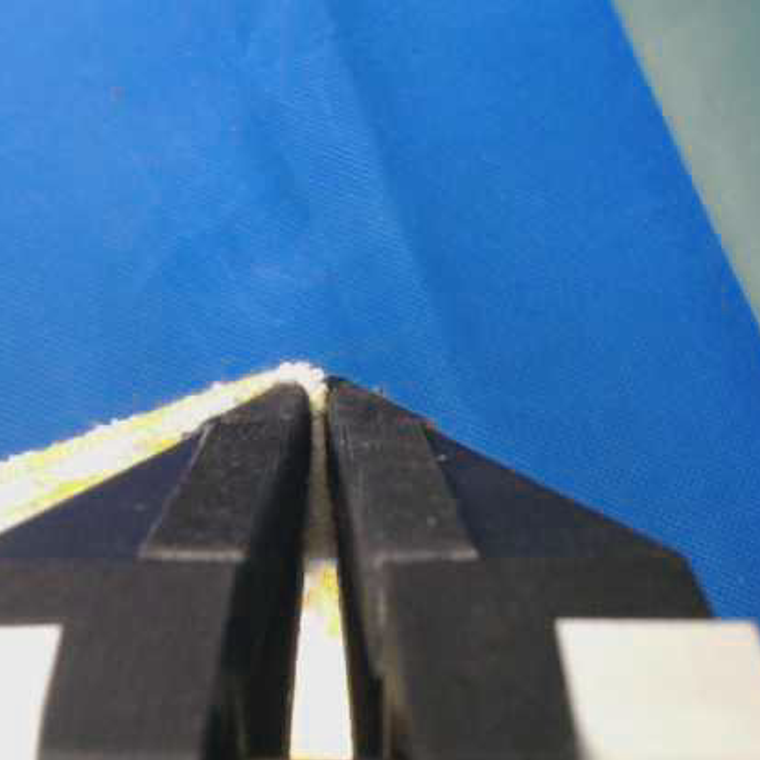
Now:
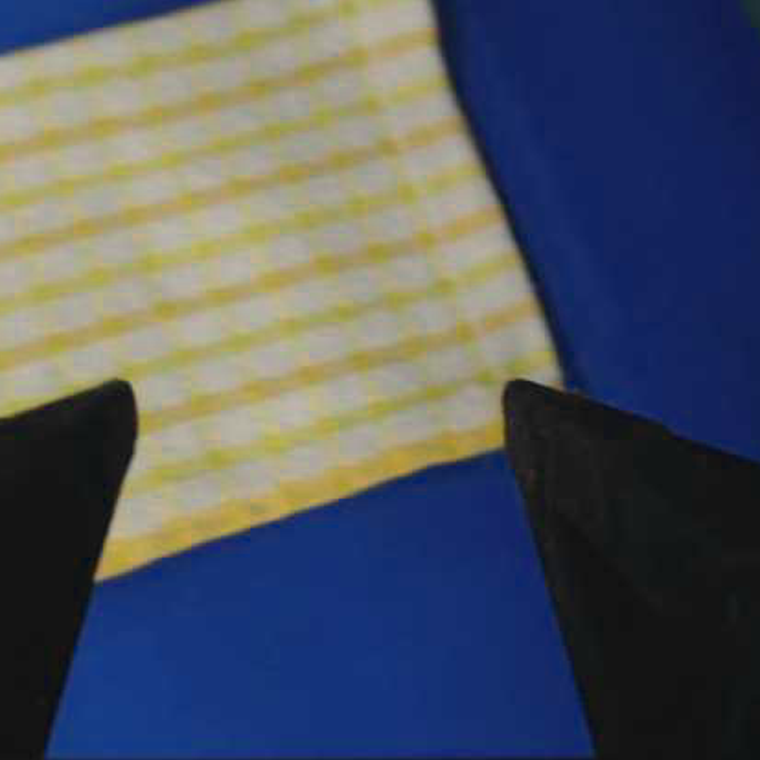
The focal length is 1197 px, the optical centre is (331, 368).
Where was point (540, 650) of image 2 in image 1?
out of view
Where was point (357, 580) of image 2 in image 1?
out of view
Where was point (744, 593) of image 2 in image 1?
on the gripper
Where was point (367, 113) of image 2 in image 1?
hidden
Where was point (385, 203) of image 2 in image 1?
hidden
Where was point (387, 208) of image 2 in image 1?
hidden
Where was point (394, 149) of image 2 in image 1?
hidden
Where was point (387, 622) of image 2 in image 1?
out of view
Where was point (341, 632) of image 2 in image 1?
out of view
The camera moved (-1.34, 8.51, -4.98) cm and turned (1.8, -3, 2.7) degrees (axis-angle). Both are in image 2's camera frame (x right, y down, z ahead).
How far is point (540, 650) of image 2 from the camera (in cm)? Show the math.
In image 1: out of view, so can't triangulate
Depth by eye ≈ 27.0 cm
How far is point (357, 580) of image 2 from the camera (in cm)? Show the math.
In image 1: out of view, so can't triangulate
Depth by eye ≈ 27.3 cm
